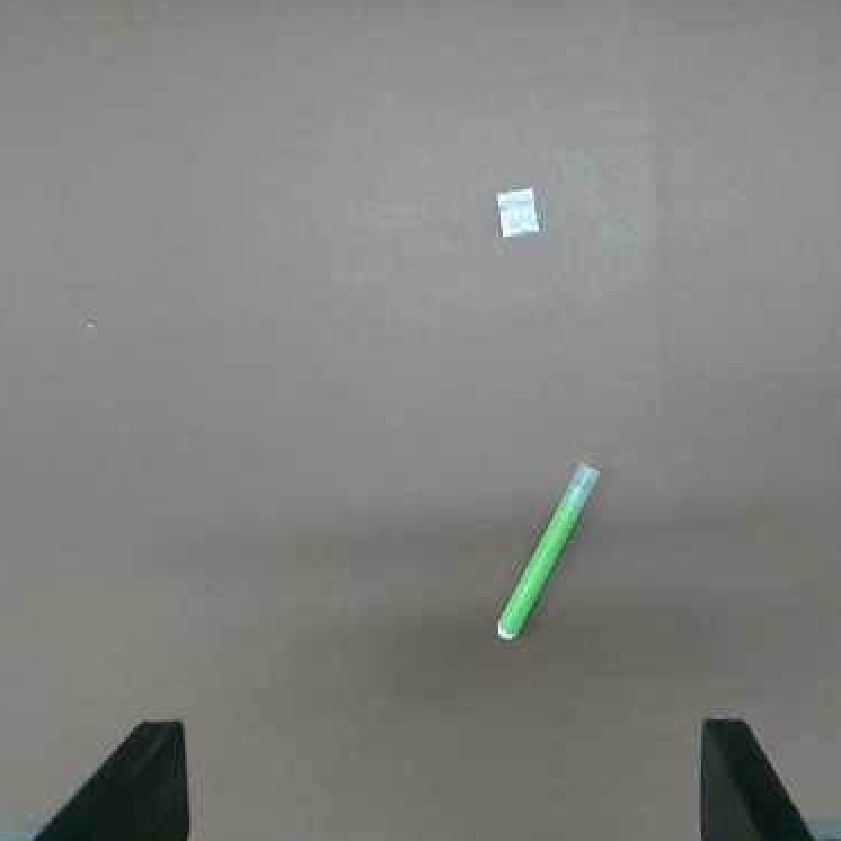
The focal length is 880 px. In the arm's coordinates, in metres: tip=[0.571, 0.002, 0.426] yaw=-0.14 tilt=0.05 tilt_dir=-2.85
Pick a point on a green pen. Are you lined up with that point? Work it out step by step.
Green pen: at (544, 555)
Where the gripper would land: (516, 430)
Gap right in the picture ≈ 0.018 m
Gap up in the picture ≈ -0.084 m
Picture right, in the arm's axes = (cos(yaw), sin(yaw)) = (cos(-0.14), sin(-0.14)) = (0.990, -0.140)
Picture up, in the arm's axes = (-sin(yaw), cos(yaw)) = (0.140, 0.990)
Move = gap right · picture right + gap up · picture up = 0.018 · (0.990, -0.140) + (-0.084) · (0.140, 0.990) = (0.006, -0.086) m
Goal = tip + move = (0.571, 0.002) + (0.006, -0.086) = (0.577, -0.084) m
Length of the move = √(0.006² + (-0.086)²) = 0.086 m
Lined up (within 0.02 m)? 0.086 ≥ 0.02, so no
